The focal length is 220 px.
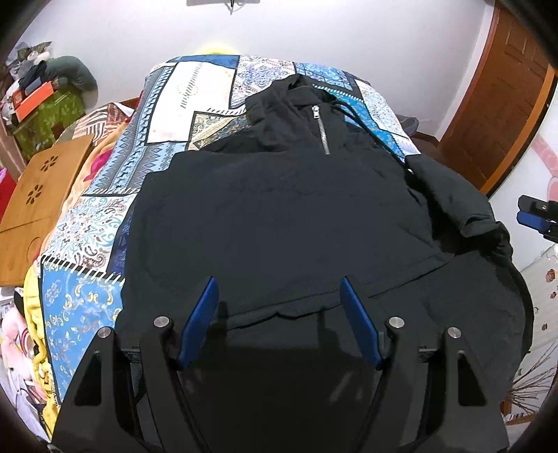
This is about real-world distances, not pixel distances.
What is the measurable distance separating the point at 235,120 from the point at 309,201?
0.867ft

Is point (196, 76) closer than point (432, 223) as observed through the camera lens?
No

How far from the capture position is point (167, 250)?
18.2 cm

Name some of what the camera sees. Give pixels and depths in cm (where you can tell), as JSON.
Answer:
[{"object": "patterned bedspread", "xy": [87, 227]}, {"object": "short silver zip", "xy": [321, 129], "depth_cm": 29.3}, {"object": "wooden lap table", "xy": [38, 195]}, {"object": "brown door", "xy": [506, 105]}]

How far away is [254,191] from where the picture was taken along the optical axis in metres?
0.227

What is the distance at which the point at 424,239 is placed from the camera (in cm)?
23.4

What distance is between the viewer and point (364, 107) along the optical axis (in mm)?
523

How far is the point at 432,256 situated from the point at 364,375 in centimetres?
17.0

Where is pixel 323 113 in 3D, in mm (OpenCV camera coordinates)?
(70, -177, 303)

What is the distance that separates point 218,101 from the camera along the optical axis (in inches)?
15.82

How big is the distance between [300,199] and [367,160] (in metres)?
0.154

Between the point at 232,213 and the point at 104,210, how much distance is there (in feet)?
0.628

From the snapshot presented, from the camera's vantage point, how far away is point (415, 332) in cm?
6.2

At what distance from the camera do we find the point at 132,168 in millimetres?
291

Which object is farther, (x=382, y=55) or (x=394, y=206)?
(x=382, y=55)

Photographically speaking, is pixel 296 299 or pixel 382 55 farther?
pixel 382 55

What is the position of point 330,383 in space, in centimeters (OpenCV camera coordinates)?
(3.9, 12.0, 12.7)

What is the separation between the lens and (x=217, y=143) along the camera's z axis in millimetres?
274
